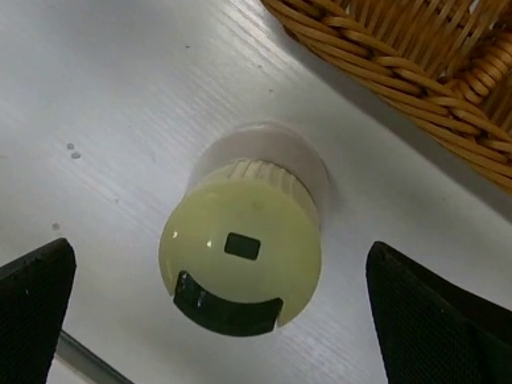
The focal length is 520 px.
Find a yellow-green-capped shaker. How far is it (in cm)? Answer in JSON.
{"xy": [242, 264], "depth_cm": 14.5}
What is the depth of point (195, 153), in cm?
24.8
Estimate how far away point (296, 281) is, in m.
0.145
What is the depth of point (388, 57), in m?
0.174
